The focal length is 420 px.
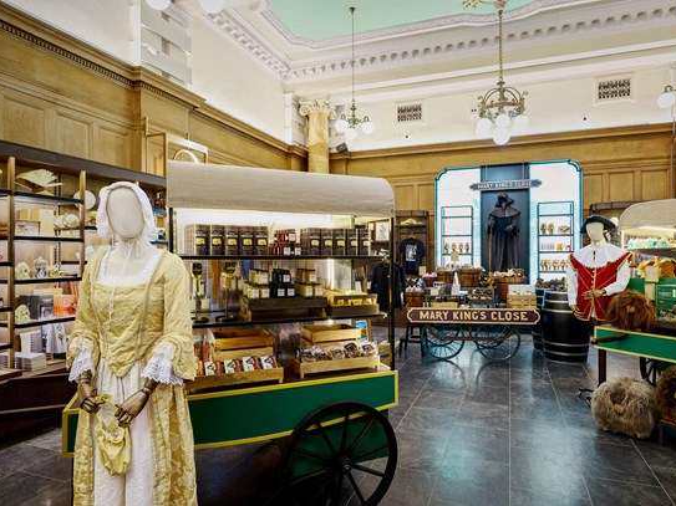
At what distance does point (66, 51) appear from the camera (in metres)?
4.85

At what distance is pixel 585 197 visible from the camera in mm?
8460

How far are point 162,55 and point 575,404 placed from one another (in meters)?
6.77

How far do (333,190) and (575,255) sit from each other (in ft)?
12.6

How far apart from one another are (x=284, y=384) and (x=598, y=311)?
399cm

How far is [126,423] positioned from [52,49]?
187 inches

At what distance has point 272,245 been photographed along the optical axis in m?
2.59

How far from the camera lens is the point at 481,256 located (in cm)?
926

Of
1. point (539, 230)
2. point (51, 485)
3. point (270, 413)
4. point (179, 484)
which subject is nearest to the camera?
point (179, 484)

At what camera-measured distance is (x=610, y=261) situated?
4616 mm

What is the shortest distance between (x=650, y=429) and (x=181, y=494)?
3645 mm

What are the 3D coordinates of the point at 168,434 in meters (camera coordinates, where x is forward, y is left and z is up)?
(1.91, 0.76, -0.82)

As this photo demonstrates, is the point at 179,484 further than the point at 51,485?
No

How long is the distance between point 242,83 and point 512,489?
25.7 feet

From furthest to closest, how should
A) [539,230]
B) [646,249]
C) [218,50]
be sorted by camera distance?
[539,230] → [218,50] → [646,249]

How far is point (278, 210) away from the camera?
94.8 inches

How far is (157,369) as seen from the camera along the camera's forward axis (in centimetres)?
181

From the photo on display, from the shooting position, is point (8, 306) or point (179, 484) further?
point (8, 306)

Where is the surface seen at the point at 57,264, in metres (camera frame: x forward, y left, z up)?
(4.59, 2.99, -0.12)

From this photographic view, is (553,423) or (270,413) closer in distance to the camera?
(270,413)

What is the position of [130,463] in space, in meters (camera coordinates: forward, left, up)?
(1.84, 0.90, -0.91)

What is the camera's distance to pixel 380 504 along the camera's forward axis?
262cm

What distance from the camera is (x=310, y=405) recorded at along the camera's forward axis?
96.9 inches
